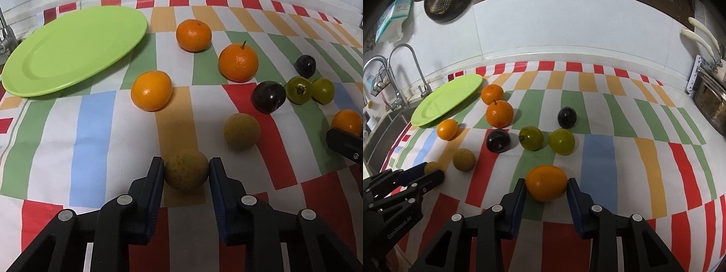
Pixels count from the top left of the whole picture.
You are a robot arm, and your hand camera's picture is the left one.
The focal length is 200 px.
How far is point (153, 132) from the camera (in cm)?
15.5
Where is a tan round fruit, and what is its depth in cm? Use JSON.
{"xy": [187, 169], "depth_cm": 11.0}
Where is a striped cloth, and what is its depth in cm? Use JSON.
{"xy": [90, 119], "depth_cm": 16.0}
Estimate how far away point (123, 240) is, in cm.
5.9
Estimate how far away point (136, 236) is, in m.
0.06
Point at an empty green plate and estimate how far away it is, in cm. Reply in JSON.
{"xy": [71, 51], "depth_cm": 22.6}
